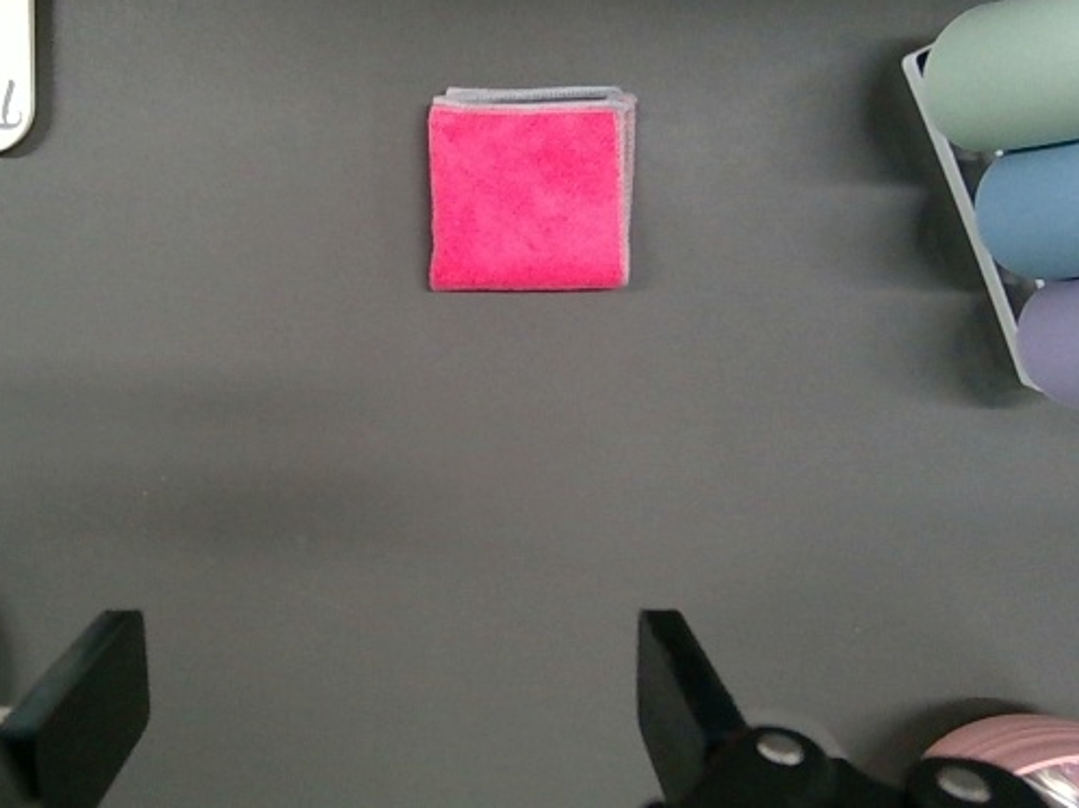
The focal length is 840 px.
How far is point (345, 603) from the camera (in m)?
0.58
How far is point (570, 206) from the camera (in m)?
0.51
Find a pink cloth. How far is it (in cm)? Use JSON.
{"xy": [525, 193], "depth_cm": 50.6}
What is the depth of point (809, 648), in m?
0.57
